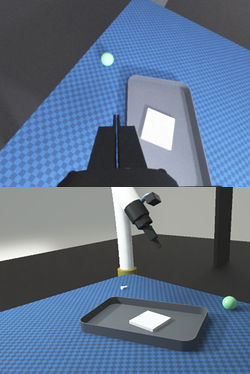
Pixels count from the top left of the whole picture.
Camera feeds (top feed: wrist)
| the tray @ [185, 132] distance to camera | 13.8 inches |
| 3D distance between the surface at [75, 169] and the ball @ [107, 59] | 11.1 inches |
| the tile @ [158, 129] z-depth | 12.8 inches |
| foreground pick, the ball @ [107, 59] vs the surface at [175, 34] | The ball @ [107, 59] |
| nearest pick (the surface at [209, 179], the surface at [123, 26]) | The surface at [209, 179] |
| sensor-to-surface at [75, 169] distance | 10.1 inches |
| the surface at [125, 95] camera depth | 13.6 inches |
